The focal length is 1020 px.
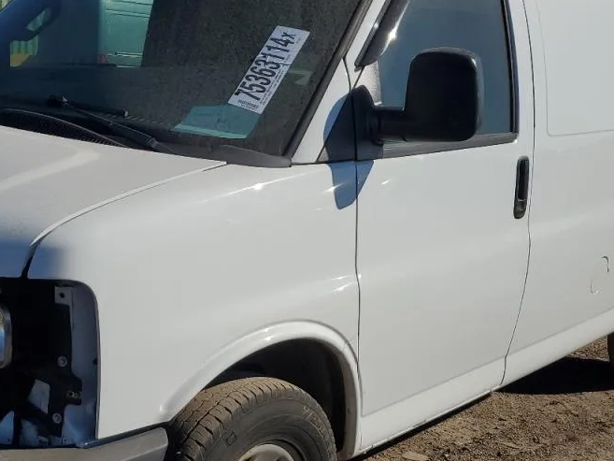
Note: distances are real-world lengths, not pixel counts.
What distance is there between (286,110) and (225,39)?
41 cm

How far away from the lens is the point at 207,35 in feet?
11.5

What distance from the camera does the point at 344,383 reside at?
3.42m

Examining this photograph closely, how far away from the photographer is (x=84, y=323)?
251 cm

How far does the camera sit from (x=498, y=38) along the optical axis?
407 centimetres

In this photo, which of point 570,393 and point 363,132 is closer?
point 363,132

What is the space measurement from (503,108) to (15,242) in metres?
2.21

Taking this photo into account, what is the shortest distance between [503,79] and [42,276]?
2258 millimetres

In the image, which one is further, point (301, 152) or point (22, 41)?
point (22, 41)

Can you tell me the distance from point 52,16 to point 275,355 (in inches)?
64.9

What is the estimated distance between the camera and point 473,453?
4.90 metres

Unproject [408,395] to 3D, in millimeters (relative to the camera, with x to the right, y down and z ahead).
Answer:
(370, 599, 3718)

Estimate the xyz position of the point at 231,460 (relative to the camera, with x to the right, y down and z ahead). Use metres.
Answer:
(-0.21, 0.65, 2.86)

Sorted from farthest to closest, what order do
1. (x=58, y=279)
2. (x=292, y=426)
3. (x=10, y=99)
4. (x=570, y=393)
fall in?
(x=570, y=393)
(x=10, y=99)
(x=292, y=426)
(x=58, y=279)

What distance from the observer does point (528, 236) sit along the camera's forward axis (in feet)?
13.7

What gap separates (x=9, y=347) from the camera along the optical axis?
101 inches

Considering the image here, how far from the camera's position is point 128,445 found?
2.58 meters

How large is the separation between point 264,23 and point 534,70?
1.30 metres

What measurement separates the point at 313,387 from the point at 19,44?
5.76 feet

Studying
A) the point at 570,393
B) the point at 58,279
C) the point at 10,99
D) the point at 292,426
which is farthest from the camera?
the point at 570,393

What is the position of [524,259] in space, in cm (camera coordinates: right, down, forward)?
(87, 12, 417)

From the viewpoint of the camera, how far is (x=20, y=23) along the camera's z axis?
13.2 ft

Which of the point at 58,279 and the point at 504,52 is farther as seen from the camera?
the point at 504,52
